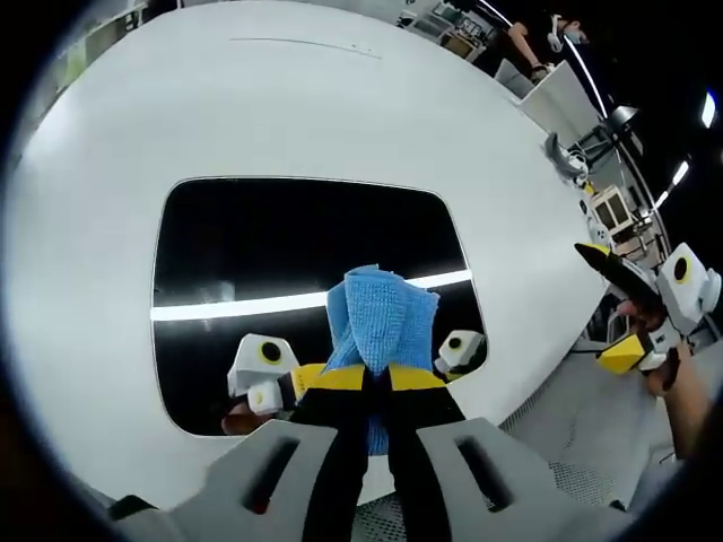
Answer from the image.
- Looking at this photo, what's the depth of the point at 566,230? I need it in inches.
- Maybe 15.5 in.
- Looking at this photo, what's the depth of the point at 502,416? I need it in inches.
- Maybe 6.5 in.
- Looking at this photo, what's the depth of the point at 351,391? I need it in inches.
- Maybe 3.6 in.
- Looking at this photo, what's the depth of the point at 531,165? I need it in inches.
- Maybe 17.1 in.
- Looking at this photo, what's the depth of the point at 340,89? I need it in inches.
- Maybe 9.6 in.
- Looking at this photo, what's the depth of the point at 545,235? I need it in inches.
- Maybe 12.5 in.
